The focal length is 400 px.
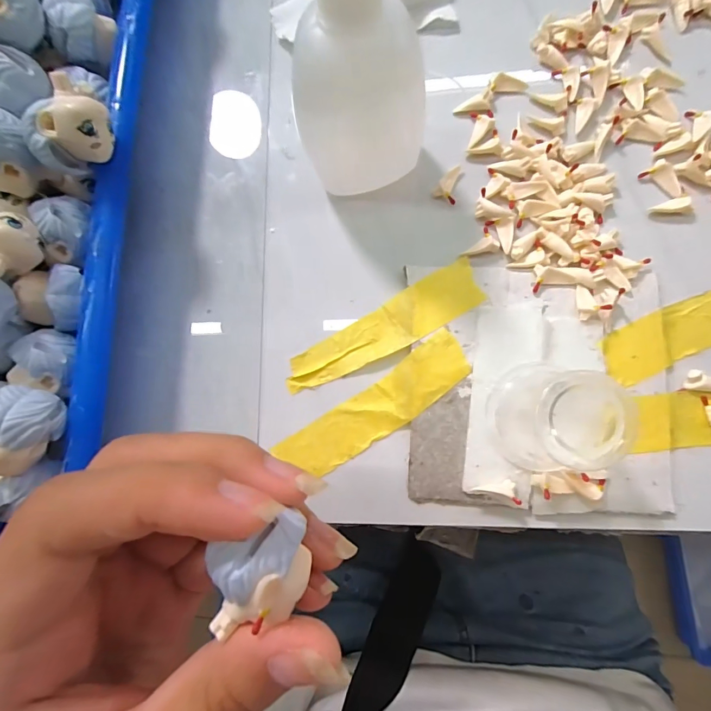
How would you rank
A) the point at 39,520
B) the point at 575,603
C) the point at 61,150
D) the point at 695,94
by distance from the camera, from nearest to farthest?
the point at 39,520, the point at 61,150, the point at 695,94, the point at 575,603

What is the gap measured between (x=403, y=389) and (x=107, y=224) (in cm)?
12.3

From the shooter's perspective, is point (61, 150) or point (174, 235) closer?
point (61, 150)

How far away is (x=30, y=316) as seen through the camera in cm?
14.3

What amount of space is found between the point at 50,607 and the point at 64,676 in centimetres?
2.3

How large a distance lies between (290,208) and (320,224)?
1.6 centimetres

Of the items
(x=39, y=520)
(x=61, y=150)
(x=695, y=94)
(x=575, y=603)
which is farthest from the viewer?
(x=575, y=603)

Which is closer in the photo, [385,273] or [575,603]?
[385,273]

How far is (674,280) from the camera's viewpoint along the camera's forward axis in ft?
0.50

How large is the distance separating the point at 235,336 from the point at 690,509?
0.595 feet

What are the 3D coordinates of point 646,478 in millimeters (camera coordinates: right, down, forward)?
(103, 44, 141)

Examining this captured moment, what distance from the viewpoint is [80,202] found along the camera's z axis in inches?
5.90

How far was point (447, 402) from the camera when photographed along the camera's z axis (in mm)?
150

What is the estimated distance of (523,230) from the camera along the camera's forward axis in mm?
161

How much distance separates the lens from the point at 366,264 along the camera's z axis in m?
0.16

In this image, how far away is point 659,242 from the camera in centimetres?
15.5

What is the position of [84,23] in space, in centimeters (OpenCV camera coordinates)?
(-10.0, -12.3, 14.7)

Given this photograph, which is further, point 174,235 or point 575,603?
point 575,603

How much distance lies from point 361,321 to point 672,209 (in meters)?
0.13

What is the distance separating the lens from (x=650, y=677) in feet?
0.91

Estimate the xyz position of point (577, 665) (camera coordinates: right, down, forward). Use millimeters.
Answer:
(149, 208, 266)

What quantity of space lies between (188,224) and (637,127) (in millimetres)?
190

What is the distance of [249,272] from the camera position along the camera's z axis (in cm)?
16.8
